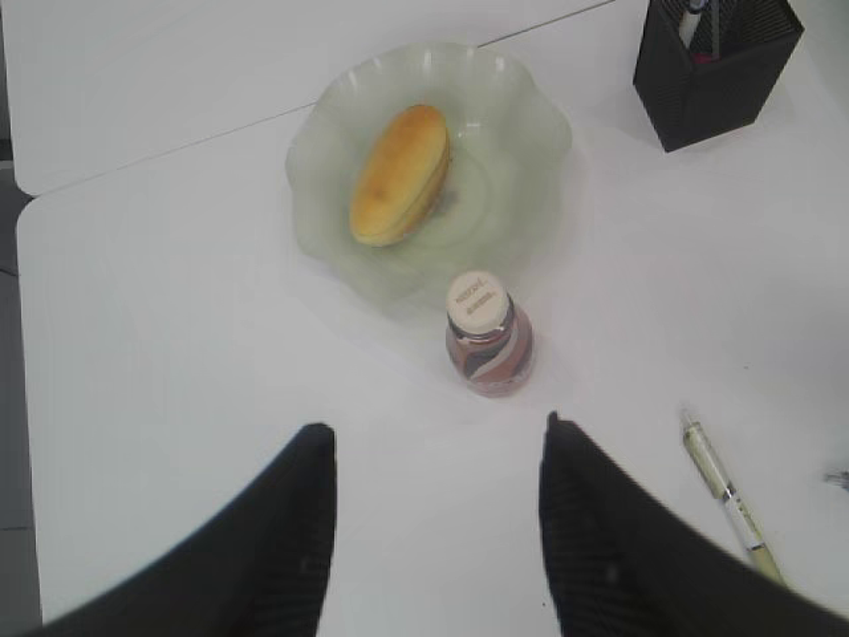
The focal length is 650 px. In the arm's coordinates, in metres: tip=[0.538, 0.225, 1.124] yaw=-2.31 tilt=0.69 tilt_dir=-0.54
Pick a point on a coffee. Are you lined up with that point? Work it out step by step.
Coffee: at (488, 344)
Going straight down, the gripper lands at: (512, 495)
Offset right in the image: about -0.005 m
Offset up in the image: about 0.080 m
Image right, in the arm's axes = (cos(yaw), sin(yaw)) = (cos(-2.31), sin(-2.31)) = (-0.674, -0.739)
Image up, in the arm's axes = (-sin(yaw), cos(yaw)) = (0.739, -0.674)
Move = offset right * image right + offset up * image up = -0.005 * (-0.674, -0.739) + 0.080 * (0.739, -0.674) = (0.062, -0.050) m
Goal = tip + move = (0.538, 0.225) + (0.062, -0.050) = (0.600, 0.175) m
Distance to move = sqrt(0.062^2 + (-0.050)^2) = 0.080 m
Lined up (within 0.02 m)? 0.080 >= 0.02, so no
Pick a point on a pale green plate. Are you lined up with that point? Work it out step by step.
Pale green plate: at (531, 134)
Going straight down, the gripper lands at: (512, 495)
Offset right in the image: about 0.025 m
Offset up in the image: about 0.266 m
Image right, in the arm's axes = (cos(yaw), sin(yaw)) = (cos(-2.31), sin(-2.31)) = (-0.674, -0.739)
Image up, in the arm's axes = (-sin(yaw), cos(yaw)) = (0.739, -0.674)
Move = offset right * image right + offset up * image up = 0.025 * (-0.674, -0.739) + 0.266 * (0.739, -0.674) = (0.180, -0.198) m
Goal = tip + move = (0.538, 0.225) + (0.180, -0.198) = (0.718, 0.027) m
Distance to move = sqrt(0.180^2 + (-0.198)^2) = 0.268 m
Lined up (within 0.02 m)? 0.268 >= 0.02, so no
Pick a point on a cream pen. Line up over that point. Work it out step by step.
Cream pen: at (723, 494)
Going straight down, the gripper lands at: (512, 495)
Offset right in the image: about 0.140 m
Offset up in the image: about 0.003 m
Image right, in the arm's axes = (cos(yaw), sin(yaw)) = (cos(-2.31), sin(-2.31)) = (-0.674, -0.739)
Image up, in the arm's axes = (-sin(yaw), cos(yaw)) = (0.739, -0.674)
Move = offset right * image right + offset up * image up = 0.140 * (-0.674, -0.739) + 0.003 * (0.739, -0.674) = (-0.092, -0.105) m
Goal = tip + move = (0.538, 0.225) + (-0.092, -0.105) = (0.446, 0.120) m
Distance to move = sqrt((-0.092)^2 + (-0.105)^2) = 0.140 m
Lined up to begin with (within 0.02 m)? 0.140 >= 0.02, so no
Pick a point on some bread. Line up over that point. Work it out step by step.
Bread: at (398, 174)
Going straight down, the gripper lands at: (512, 495)
Offset right in the image: about -0.072 m
Offset up in the image: about 0.225 m
Image right, in the arm's axes = (cos(yaw), sin(yaw)) = (cos(-2.31), sin(-2.31)) = (-0.674, -0.739)
Image up, in the arm's axes = (-sin(yaw), cos(yaw)) = (0.739, -0.674)
Move = offset right * image right + offset up * image up = -0.072 * (-0.674, -0.739) + 0.225 * (0.739, -0.674) = (0.215, -0.098) m
Goal = tip + move = (0.538, 0.225) + (0.215, -0.098) = (0.753, 0.127) m
Distance to move = sqrt(0.215^2 + (-0.098)^2) = 0.236 m
Lined up to begin with (within 0.02 m)? 0.236 >= 0.02, so no
